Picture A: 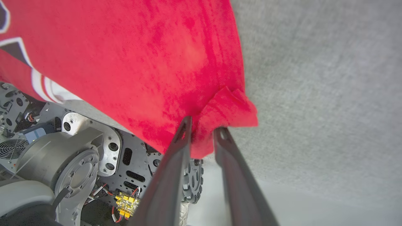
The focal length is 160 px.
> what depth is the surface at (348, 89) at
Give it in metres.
The distance between the lens and the surface at (348, 89) is 0.09 meters.
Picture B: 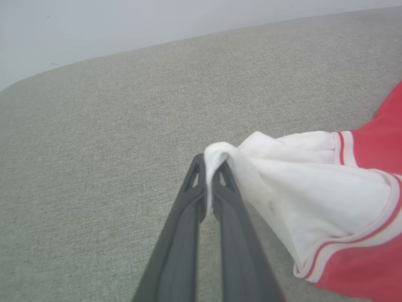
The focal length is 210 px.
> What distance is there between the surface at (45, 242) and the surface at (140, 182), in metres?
The direct distance between the surface at (45, 242) and the surface at (140, 182) works out to 0.09 meters.
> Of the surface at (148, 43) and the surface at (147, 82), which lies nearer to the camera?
Of the surface at (147, 82) and the surface at (148, 43), the one nearer the lens is the surface at (147, 82).
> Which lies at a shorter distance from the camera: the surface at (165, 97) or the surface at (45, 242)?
Of the two, the surface at (165, 97) and the surface at (45, 242), the one nearest the camera is the surface at (45, 242).
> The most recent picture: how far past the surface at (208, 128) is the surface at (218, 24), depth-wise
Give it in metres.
Relative to the camera, the surface at (218, 24) is deeper than the surface at (208, 128) by 0.32 meters.
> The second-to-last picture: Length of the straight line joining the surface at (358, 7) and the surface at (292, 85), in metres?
In the real scene, the surface at (358, 7) and the surface at (292, 85) are separated by 0.05 meters, point to point.
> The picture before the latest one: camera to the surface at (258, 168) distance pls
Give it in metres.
The z-distance from the camera to the surface at (258, 168) is 0.13 meters.
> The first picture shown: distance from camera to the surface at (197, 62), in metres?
From where the picture was taken, the surface at (197, 62) is about 0.10 meters away.
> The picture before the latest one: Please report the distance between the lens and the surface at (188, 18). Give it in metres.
Seen from the camera, the surface at (188, 18) lies at a depth of 0.09 meters.
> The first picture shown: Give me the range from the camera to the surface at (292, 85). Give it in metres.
The z-distance from the camera to the surface at (292, 85) is 0.10 meters.
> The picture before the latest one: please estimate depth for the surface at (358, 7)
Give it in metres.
From the lens, the surface at (358, 7) is about 0.08 meters away.
